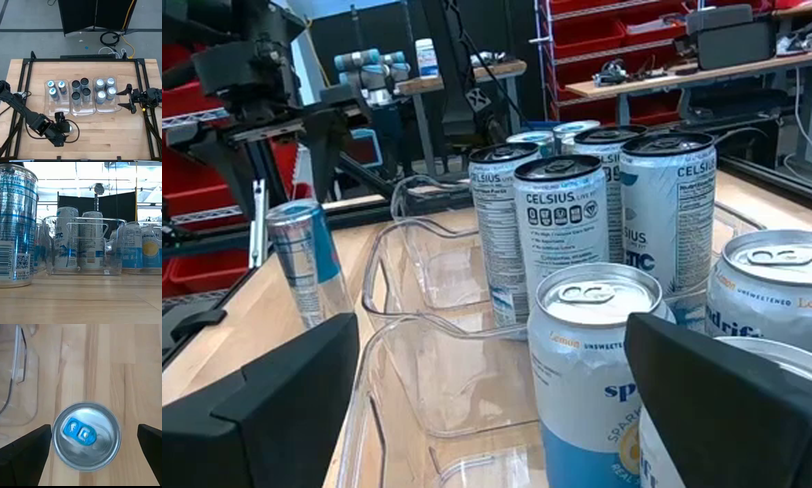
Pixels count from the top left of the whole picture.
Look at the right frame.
### Is the lemon-marked can at (788,295) left or right of the robot hand? Tell me briefly.
For the lemon-marked can at (788,295), it's right.

### Tell me the distance between the camera and the lemon-marked can at (788,295). Use meters. No need to be exact. Tell me briefly.
The camera is 0.18 m from the lemon-marked can at (788,295).

